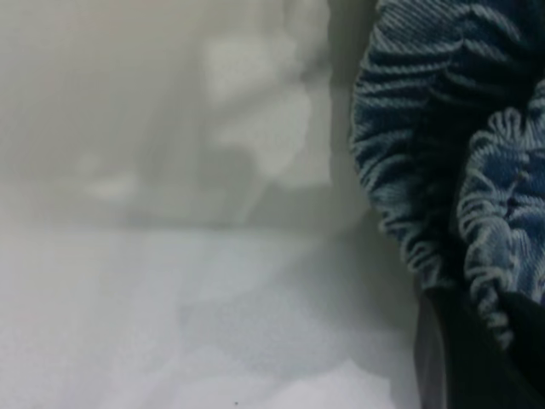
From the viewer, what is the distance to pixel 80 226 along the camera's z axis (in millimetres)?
144

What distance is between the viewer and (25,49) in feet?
0.422

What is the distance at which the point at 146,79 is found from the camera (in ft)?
0.463

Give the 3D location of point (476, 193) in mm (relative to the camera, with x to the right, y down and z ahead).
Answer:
(46, -4, 122)

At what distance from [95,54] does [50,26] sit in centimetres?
1.2

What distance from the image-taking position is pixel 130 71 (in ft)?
0.457

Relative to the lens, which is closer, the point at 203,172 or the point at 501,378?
the point at 501,378

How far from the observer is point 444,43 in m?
0.122

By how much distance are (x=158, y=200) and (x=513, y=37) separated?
100 mm

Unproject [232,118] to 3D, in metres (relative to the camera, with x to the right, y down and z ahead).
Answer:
(-0.013, -0.026, 0.149)

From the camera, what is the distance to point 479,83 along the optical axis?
0.413 ft

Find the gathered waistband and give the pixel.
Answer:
[495, 197]

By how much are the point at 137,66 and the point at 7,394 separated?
10.0 cm

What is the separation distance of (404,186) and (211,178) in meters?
0.055

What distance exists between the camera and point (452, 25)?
0.121 m

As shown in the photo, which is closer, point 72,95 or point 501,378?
point 501,378

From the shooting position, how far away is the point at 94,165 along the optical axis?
0.141 metres
